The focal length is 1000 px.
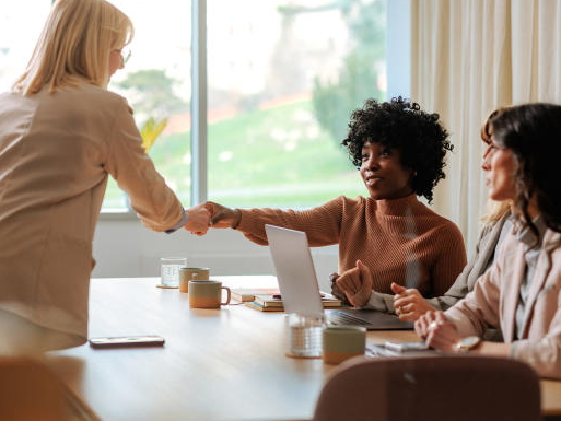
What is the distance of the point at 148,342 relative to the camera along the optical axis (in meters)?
2.02

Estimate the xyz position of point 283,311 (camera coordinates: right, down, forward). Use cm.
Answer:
(1, 26, 261)

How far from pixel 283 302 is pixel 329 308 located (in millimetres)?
124

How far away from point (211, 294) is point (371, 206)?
576 millimetres

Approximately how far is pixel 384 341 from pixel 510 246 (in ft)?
1.04

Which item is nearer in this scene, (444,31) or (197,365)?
(197,365)

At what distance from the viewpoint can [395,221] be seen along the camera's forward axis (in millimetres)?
2853

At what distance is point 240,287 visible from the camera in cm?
316

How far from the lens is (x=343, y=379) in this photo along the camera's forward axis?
1.24 metres

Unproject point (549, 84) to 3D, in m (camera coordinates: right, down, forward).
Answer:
(1.04, -0.49, 3.95)

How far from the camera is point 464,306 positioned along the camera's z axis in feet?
6.93

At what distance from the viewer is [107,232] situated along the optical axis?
488cm

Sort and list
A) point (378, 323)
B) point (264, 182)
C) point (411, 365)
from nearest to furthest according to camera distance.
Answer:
point (411, 365)
point (378, 323)
point (264, 182)

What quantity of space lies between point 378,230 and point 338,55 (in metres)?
2.64

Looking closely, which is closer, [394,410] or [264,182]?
[394,410]

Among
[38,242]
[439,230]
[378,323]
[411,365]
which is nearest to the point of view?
[411,365]

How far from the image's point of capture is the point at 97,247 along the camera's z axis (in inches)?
190

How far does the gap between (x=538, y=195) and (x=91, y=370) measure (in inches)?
33.4

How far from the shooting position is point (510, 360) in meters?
1.30

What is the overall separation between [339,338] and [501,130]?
1.61 ft

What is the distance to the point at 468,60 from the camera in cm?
459

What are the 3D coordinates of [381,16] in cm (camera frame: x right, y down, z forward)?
(54, -103, 542)

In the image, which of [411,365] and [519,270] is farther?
[519,270]
